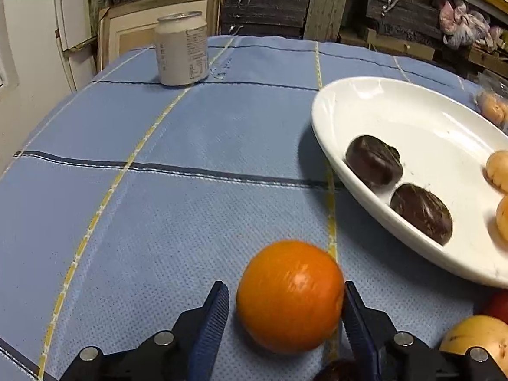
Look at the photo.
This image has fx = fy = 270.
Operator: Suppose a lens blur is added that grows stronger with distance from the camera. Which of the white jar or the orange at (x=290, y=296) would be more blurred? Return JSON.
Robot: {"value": "the white jar"}
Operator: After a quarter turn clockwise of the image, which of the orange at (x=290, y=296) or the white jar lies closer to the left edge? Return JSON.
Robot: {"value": "the orange"}
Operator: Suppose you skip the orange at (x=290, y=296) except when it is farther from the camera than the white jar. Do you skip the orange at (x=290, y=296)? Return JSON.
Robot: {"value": "yes"}
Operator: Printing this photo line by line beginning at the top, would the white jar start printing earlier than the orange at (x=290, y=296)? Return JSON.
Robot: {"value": "yes"}
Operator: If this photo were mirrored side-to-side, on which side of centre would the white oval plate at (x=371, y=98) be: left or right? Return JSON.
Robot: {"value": "left"}
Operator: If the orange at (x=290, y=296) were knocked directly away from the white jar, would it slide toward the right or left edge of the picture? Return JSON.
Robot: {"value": "right"}
